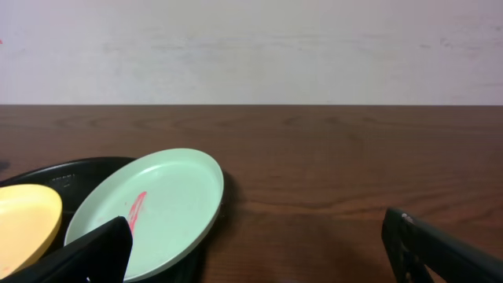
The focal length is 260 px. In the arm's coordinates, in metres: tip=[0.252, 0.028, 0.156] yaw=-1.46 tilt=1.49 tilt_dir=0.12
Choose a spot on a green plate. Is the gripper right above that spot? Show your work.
Green plate: pixel (157, 208)
Spot straight below the gripper: below the image
Offset right in the image ≈ -0.121 m
Offset up in the image ≈ 0.164 m
Image right, in the arm's axes = (cos(yaw), sin(yaw)) = (cos(-1.46), sin(-1.46)) = (0.111, -0.994)
Image up, in the arm's axes = (-sin(yaw), cos(yaw)) = (0.994, 0.111)
Move = offset right × image right + offset up × image up = -0.121 × (0.111, -0.994) + 0.164 × (0.994, 0.111) = (0.150, 0.138) m
Goal = tip + move = (0.252, 0.028) + (0.150, 0.138) = (0.402, 0.166) m
Distance to move = √(0.150² + 0.138²) = 0.204 m
Lined up (within 0.02 m)? 0.204 ≥ 0.02, so no
